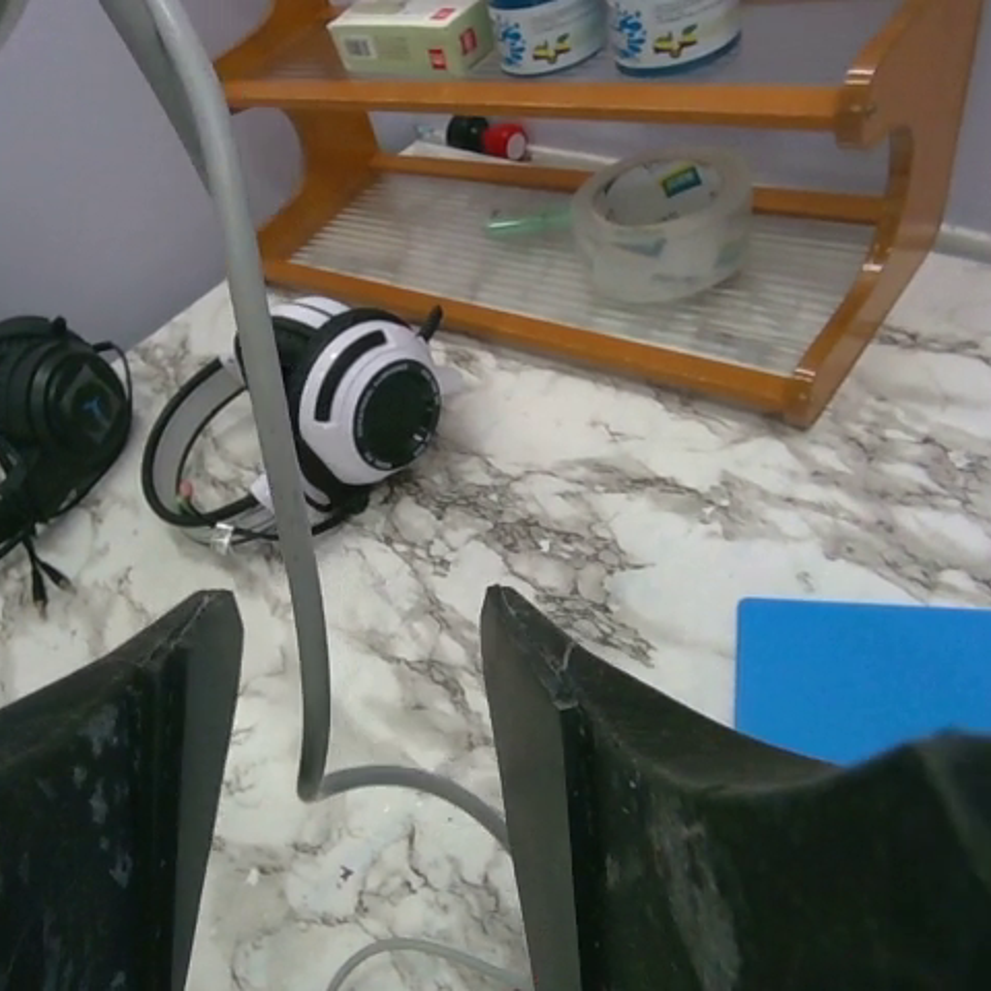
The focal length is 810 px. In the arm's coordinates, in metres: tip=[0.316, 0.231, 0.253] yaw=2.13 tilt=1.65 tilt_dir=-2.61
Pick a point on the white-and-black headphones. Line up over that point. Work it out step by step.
White-and-black headphones: at (362, 380)
Going straight down, the gripper lands at: (555, 968)
Gap right in the image ≈ -0.048 m
Gap up in the image ≈ 0.273 m
Image right, in the arm's axes = (cos(yaw), sin(yaw)) = (cos(2.13), sin(2.13)) = (-0.531, 0.848)
Image up, in the arm's axes = (-sin(yaw), cos(yaw)) = (-0.848, -0.531)
Move = gap right * image right + gap up * image up = -0.048 * (-0.531, 0.848) + 0.273 * (-0.848, -0.531) = (-0.206, -0.186) m
Target = tip + move = (0.316, 0.231) + (-0.206, -0.186) = (0.110, 0.045) m
Length of the move = sqrt((-0.206)^2 + (-0.186)^2) = 0.278 m
Lined up already (within 0.02 m)? 0.278 >= 0.02, so no
